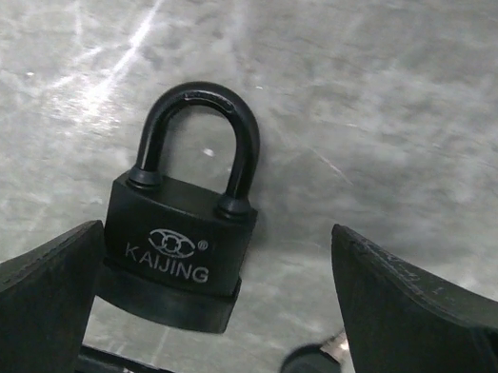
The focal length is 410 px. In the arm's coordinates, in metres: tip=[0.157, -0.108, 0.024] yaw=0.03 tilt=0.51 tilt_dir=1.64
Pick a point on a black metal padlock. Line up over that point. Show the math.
Black metal padlock: pixel (180, 238)
Spot straight below the gripper: (217, 231)
Error right in the image: about -0.011 m
Error up in the image: about 0.003 m
Image right, in the arm's axes = (cos(yaw), sin(yaw)) = (cos(0.03), sin(0.03)) = (1.000, 0.030)
Image up, in the arm's axes = (-sin(yaw), cos(yaw)) = (-0.030, 1.000)
Move = error right * image right + error up * image up = -0.011 * (1.000, 0.030) + 0.003 * (-0.030, 1.000) = (-0.011, 0.003) m
Goal = tip + move = (0.157, -0.108) + (-0.011, 0.003) = (0.146, -0.105) m
Length of the move = sqrt((-0.011)^2 + 0.003^2) = 0.011 m
Lined up to begin with (within 0.02 m)? 0.011 < 0.02, so yes
